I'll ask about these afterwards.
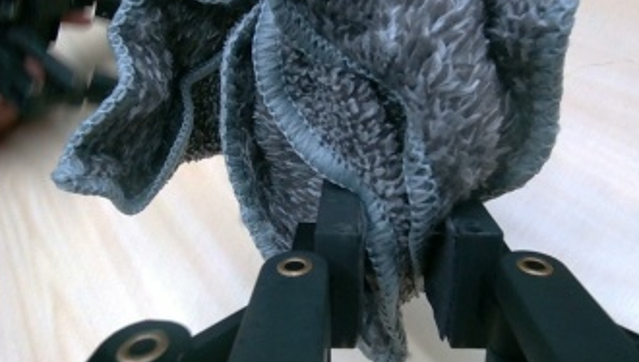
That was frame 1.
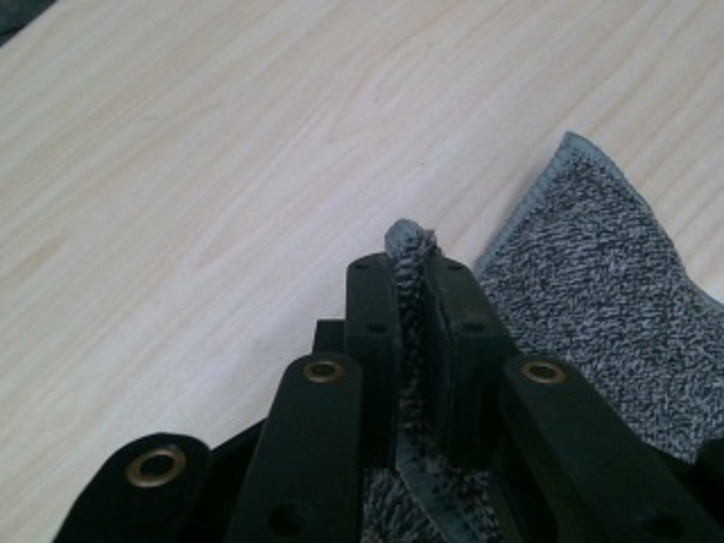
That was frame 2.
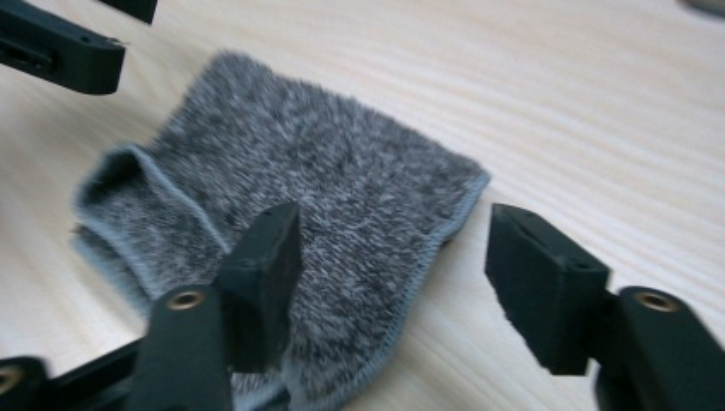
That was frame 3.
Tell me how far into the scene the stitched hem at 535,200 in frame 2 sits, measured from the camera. 18cm
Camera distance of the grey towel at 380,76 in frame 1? 8cm
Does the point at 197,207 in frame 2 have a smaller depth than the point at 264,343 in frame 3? no
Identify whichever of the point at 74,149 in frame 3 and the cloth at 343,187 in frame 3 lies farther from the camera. the point at 74,149 in frame 3
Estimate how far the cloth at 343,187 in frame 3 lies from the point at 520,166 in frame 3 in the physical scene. 9cm
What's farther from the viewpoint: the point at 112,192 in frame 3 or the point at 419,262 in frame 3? the point at 112,192 in frame 3
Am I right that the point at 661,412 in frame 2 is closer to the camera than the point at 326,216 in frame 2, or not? yes
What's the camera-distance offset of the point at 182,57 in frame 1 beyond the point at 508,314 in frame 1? 5cm
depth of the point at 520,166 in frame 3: 19cm
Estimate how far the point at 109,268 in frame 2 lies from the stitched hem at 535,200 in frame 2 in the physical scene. 17cm
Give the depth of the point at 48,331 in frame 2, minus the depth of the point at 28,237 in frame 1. -6cm
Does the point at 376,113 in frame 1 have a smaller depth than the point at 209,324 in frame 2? yes
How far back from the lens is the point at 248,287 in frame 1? 20cm
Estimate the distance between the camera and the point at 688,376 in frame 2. 15cm
